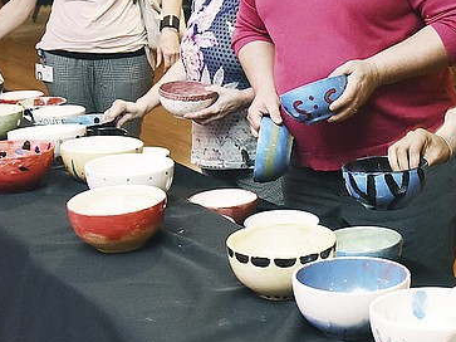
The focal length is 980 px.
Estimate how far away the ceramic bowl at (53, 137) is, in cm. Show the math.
Edge pixels: (7, 137), (85, 134)
Physical span ≈ 15.6 cm
Span in the image = √((85 - 7)² + (137 - 134)²) = 78 px
Distance from the camera = focal length × physical span / span in the image = 980 × 15.6 / 78 = 196.0 cm
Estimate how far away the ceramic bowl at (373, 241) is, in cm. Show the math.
Edge pixels: (335, 239), (403, 244)
Physical span ≈ 9.7 cm
Span in the image = √((403 - 335)² + (244 - 239)²) = 68 px
Distance from the camera = focal length × physical span / span in the image = 980 × 9.7 / 68 = 139.8 cm
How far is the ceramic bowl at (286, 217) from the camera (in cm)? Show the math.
Edge pixels: (244, 221), (319, 218)
Physical span ≈ 11.6 cm
Span in the image = √((319 - 244)² + (221 - 218)²) = 75 px
Distance from the camera = focal length × physical span / span in the image = 980 × 11.6 / 75 = 151.6 cm
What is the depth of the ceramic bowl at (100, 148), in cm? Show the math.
Edge pixels: (70, 175), (138, 139)
Physical span ≈ 14.4 cm
Span in the image = √((138 - 70)² + (175 - 139)²) = 77 px
Distance from the camera = focal length × physical span / span in the image = 980 × 14.4 / 77 = 183.3 cm
